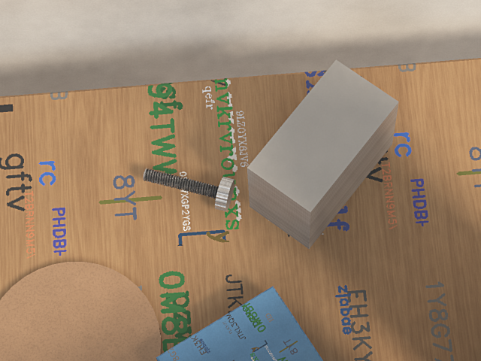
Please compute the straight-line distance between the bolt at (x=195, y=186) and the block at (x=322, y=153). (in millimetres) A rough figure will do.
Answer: roughly 87 millimeters
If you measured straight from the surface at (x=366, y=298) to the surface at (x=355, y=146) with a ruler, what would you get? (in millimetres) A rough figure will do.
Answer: Estimated: 91 millimeters.
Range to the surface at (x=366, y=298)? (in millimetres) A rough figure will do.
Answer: 899 millimeters, roughly.
